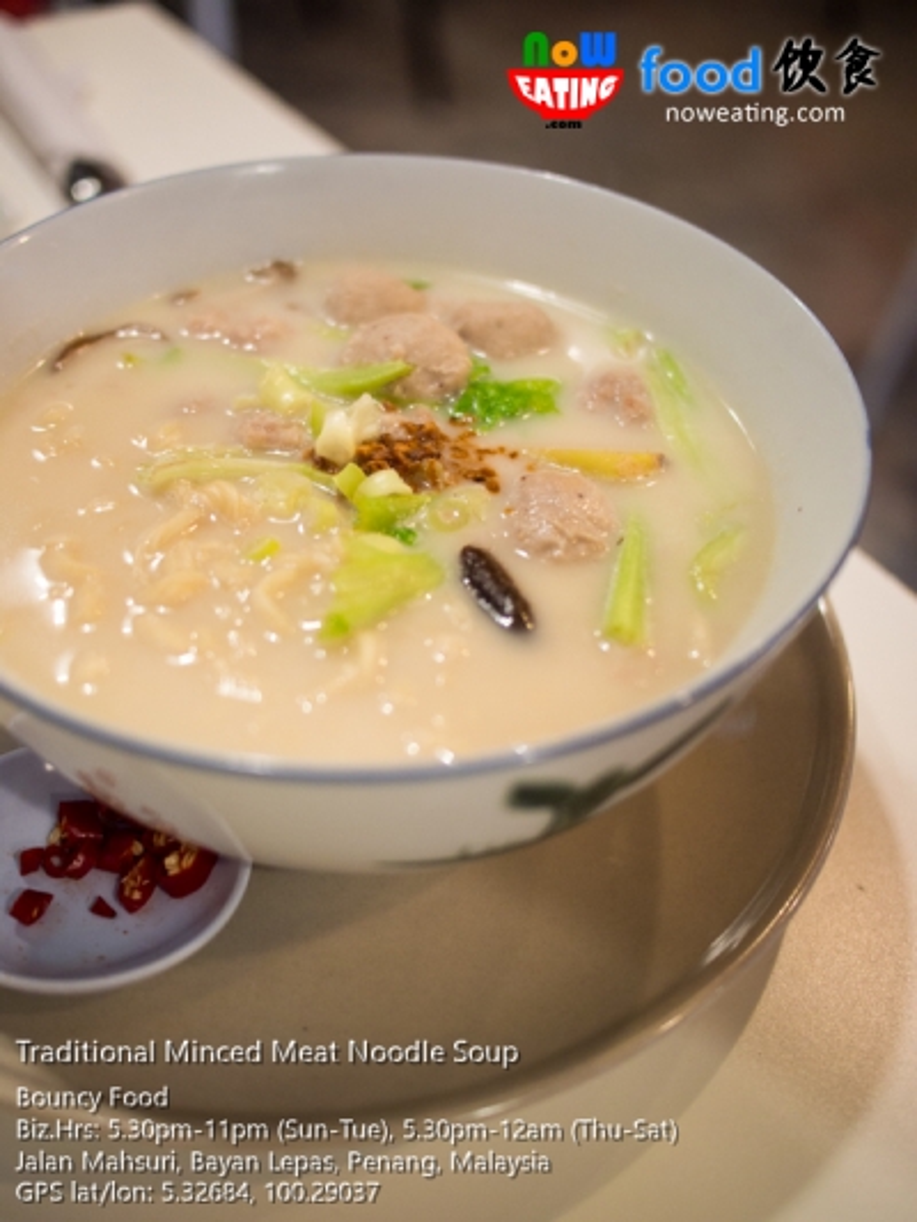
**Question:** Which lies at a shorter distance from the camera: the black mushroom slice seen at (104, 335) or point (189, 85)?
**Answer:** the black mushroom slice seen at (104, 335)

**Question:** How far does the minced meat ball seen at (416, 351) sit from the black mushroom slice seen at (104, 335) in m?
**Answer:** 0.077 metres

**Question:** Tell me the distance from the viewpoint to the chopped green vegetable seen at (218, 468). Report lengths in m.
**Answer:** 0.334 metres

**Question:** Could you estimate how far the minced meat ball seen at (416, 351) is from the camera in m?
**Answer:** 0.360 metres

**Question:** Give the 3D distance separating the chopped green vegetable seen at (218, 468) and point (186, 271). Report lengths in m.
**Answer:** 0.078 metres

